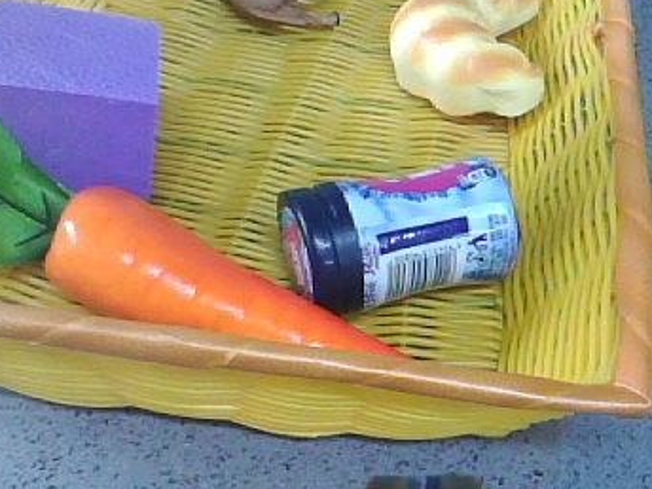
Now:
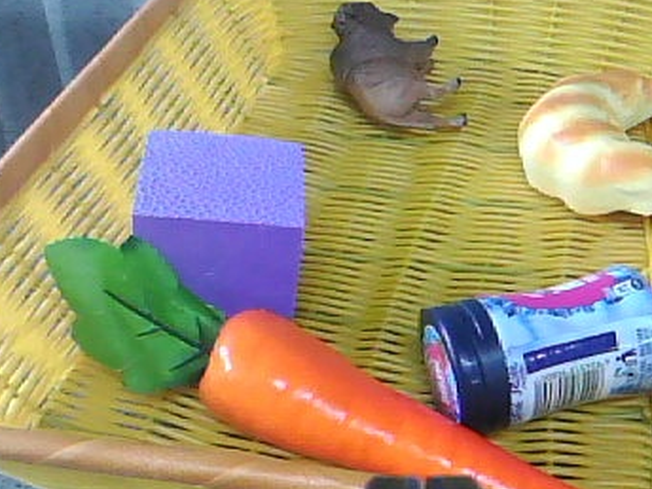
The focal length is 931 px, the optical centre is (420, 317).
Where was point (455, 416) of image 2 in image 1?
[309, 295]
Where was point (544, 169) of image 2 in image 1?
[413, 68]
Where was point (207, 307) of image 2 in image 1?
[55, 184]
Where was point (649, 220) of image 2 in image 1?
[513, 123]
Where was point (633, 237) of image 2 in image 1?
[498, 140]
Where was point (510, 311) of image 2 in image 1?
[366, 194]
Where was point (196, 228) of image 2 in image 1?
[41, 99]
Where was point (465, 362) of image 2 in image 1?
[319, 244]
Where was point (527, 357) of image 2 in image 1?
[381, 238]
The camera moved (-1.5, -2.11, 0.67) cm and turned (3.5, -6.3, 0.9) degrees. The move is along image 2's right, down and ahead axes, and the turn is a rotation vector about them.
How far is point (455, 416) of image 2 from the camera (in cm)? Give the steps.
Same point in image 1: (309, 295)
Lens distortion: small
With the camera's turn undone = (309, 295) rotated by (-3.5, 6.3, -0.9) degrees = (412, 353)
Shift in y = 353 − 416 = -63 px
Pixels from centre = 353 − 317 = 36 px
Depth = (focal length × move down − pixels from centre × move ahead) / shift = (931 × (-2.11) − 36 × 0.67) / (-63) = (-1964.41 − 24.12) / (-63) = -1988.53 / (-63) = 31.6 cm
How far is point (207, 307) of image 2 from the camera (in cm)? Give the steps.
Same point in image 1: (55, 184)
Lens distortion: small
With the camera's turn undone = (55, 184) rotated by (-3.5, 6.3, -0.9) degrees = (169, 250)
Shift in y = 250 − 307 = -57 px
Pixels from centre = 250 − 317 = -67 px
Depth = (focal length × move down − pixels from centre × move ahead) / shift = (931 × (-2.11) − (-67) × 0.67) / (-57) = (-1964.41 − (-44.89)) / (-57) = -1919.52 / (-57) = 33.7 cm
